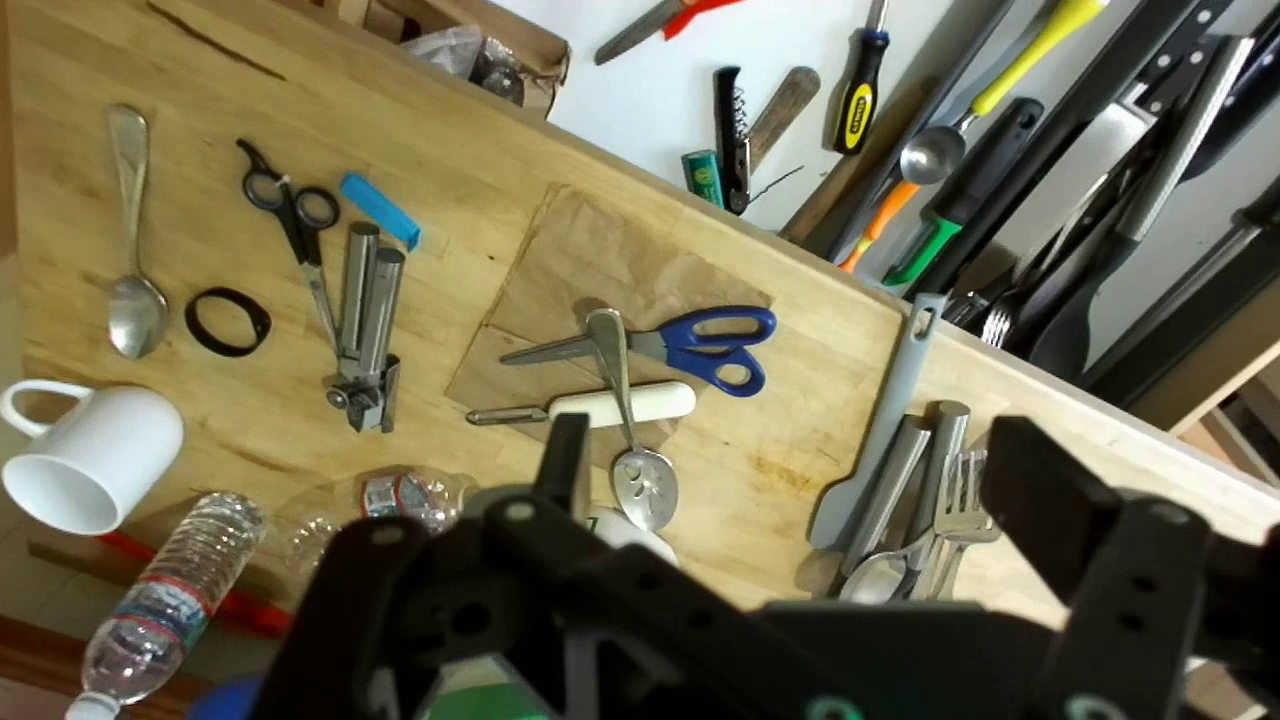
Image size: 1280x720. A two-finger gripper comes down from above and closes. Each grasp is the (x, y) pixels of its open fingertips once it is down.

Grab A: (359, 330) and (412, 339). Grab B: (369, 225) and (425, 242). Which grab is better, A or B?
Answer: A

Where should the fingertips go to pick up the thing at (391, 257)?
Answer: [[359, 333], [410, 348]]

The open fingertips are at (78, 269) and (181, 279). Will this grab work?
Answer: No

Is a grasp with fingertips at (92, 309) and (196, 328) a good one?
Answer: Yes

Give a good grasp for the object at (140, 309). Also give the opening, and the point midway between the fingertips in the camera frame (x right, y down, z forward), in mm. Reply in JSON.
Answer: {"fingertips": [[104, 307], [183, 325]], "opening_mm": 59, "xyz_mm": [-373, -34, 546]}

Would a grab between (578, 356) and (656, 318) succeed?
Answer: Yes

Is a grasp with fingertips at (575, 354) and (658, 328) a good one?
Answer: Yes

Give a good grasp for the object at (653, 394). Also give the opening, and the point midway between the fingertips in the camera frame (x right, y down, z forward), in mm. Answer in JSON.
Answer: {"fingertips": [[585, 391], [648, 356]], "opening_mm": 58, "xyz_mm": [-21, 9, 538]}

